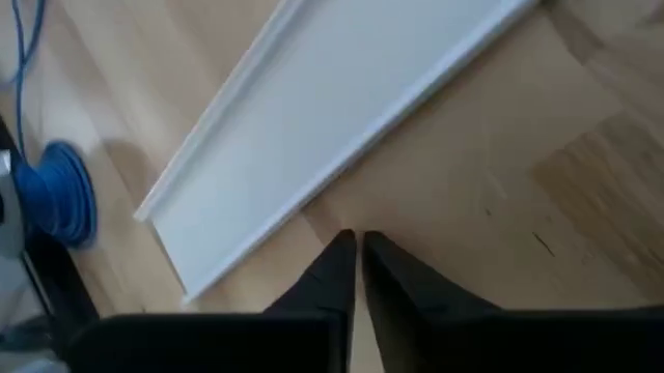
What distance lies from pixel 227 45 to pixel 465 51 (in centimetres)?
7.9

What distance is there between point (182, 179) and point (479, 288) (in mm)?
116

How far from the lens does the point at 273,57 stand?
103 millimetres

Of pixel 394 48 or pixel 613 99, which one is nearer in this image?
pixel 613 99

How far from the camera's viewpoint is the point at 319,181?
99 mm

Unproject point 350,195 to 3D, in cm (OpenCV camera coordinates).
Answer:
(0.4, 0.2, 9.2)

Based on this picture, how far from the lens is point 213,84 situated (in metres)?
0.12

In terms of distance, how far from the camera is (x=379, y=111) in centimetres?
8.7

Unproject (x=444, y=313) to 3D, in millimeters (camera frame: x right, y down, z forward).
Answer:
(19, 21, 56)

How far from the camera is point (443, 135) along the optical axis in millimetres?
75

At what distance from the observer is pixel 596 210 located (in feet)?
0.21

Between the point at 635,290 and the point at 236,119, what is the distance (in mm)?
114

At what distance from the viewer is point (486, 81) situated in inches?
2.74

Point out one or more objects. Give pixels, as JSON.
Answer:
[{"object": "blue coil", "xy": [67, 192]}]

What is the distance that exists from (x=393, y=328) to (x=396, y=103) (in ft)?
0.17

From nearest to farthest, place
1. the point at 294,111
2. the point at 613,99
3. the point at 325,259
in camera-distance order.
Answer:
1. the point at 613,99
2. the point at 325,259
3. the point at 294,111

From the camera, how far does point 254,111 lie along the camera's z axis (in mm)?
110

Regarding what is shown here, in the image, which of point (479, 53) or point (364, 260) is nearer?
point (479, 53)
